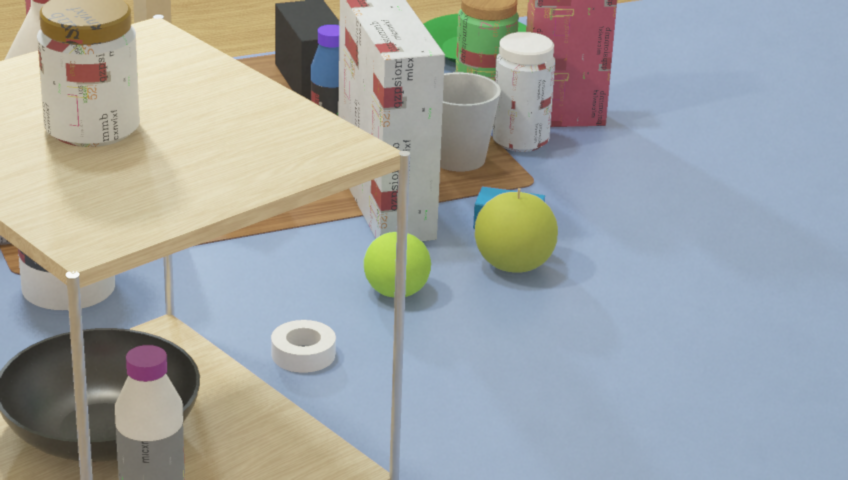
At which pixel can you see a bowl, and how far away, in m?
(51, 394), 1.597 m

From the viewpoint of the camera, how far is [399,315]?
1.45 meters

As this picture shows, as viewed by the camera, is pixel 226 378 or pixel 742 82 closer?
pixel 226 378

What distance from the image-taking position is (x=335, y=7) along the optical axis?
4389 millimetres

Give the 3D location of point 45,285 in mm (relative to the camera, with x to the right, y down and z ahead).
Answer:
(-351, 42, 1744)

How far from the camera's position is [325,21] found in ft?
7.11

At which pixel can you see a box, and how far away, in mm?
(394, 106), 1805 mm

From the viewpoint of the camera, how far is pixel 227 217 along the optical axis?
50.90 inches

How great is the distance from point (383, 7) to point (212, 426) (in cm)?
51.3

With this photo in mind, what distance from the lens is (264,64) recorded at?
225.0 centimetres

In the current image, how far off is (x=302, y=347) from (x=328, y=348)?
0.92 inches

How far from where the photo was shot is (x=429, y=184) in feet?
6.10

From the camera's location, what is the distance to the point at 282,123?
1.42 metres

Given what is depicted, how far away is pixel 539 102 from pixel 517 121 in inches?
1.25

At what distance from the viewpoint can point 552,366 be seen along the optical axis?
67.07 inches

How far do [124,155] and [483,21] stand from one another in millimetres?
776

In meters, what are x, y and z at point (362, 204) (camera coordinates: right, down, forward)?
(-0.063, -0.036, 1.931)

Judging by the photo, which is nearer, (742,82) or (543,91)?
(543,91)

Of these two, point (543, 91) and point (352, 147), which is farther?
point (543, 91)
